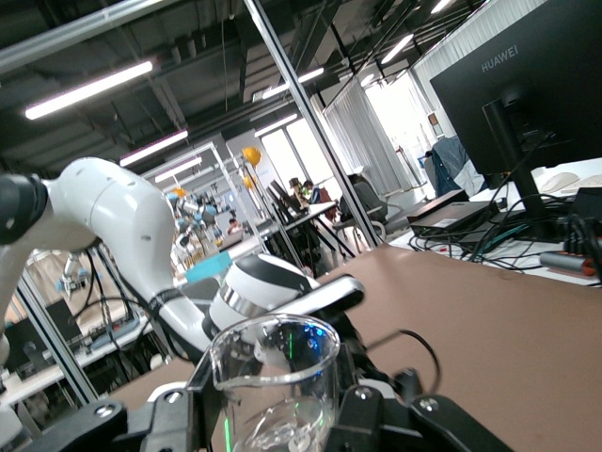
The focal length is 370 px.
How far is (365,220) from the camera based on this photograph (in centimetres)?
138.4

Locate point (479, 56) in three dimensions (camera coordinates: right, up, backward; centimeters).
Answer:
(40.7, 39.7, -83.6)

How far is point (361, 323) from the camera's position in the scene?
0.846 metres

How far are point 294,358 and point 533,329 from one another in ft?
1.704

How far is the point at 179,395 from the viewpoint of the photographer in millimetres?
114

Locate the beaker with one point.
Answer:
(275, 381)

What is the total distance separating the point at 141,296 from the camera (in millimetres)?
422

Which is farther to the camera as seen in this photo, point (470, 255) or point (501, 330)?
point (470, 255)

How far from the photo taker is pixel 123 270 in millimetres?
439

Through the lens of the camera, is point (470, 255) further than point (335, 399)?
Yes

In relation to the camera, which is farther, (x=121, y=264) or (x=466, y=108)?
(x=466, y=108)

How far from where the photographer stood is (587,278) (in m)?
0.601

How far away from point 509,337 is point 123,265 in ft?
1.824

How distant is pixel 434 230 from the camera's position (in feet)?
3.724

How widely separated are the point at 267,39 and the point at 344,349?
4.453ft

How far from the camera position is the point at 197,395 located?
11.9 cm

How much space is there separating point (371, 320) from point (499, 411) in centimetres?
40.8

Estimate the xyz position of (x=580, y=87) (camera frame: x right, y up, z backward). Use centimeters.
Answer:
(51.8, 26.2, -67.4)
